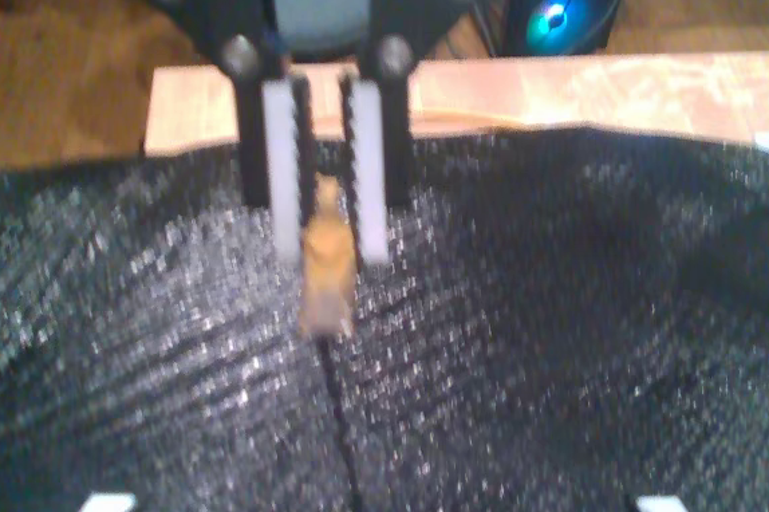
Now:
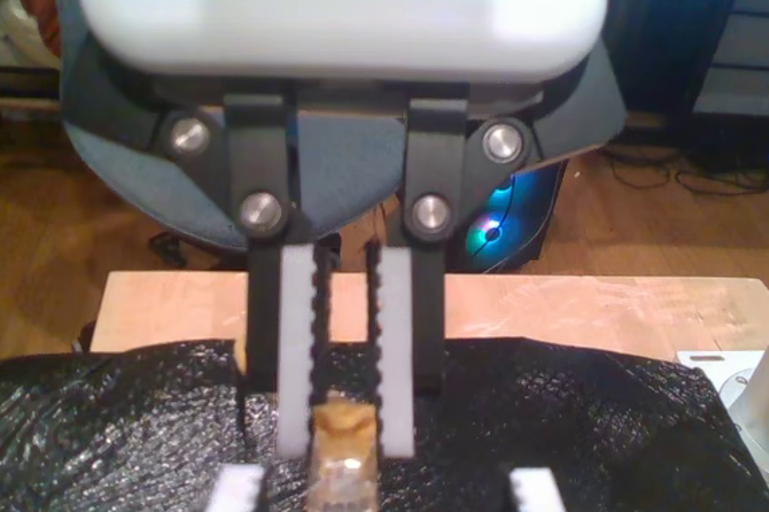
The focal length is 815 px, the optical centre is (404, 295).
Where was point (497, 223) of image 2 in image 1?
[561, 8]
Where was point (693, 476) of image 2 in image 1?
[766, 263]
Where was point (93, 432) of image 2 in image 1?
[153, 231]
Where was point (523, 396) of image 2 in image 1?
[587, 185]
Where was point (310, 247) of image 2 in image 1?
moved
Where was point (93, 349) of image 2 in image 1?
[147, 152]
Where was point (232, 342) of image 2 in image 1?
hidden
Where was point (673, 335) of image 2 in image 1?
[751, 117]
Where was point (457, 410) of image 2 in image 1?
[518, 204]
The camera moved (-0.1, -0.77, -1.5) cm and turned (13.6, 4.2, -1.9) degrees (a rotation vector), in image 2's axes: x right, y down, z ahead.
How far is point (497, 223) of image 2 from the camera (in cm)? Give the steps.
In image 1: (561, 8)
Lens distortion: small
Without the rotation = (561, 8) rotated by (-13.6, -4.2, 1.9) degrees = (499, 218)
Disparity in y = 218 - 223 = -5 px, too small to triangulate
Depth ~ 201.4 cm
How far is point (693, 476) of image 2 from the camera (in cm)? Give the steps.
In image 1: (766, 263)
Lens distortion: small
Without the rotation = (766, 263) rotated by (-13.6, -4.2, 1.9) degrees = (701, 468)
Disparity in x = 701 - 693 = 8 px, too small to triangulate
Depth ~ 51.7 cm
